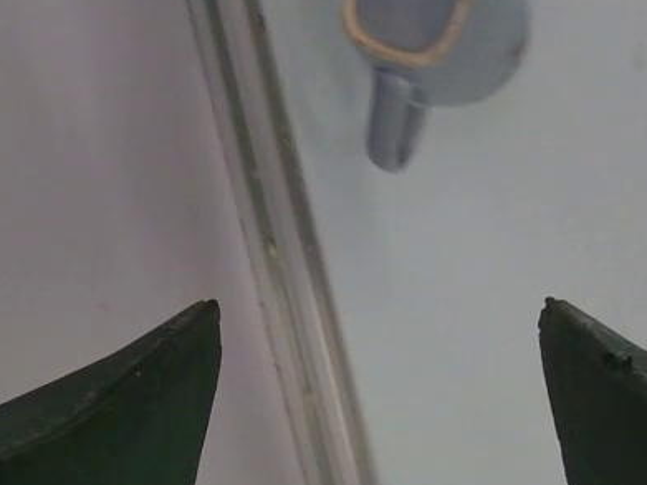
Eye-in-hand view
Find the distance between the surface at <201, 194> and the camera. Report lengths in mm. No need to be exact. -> approximately 336 mm
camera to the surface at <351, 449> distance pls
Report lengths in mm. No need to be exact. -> approximately 338 mm
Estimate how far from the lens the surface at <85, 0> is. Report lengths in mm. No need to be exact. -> approximately 280 mm
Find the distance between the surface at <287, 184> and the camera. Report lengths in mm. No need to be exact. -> approximately 328 mm
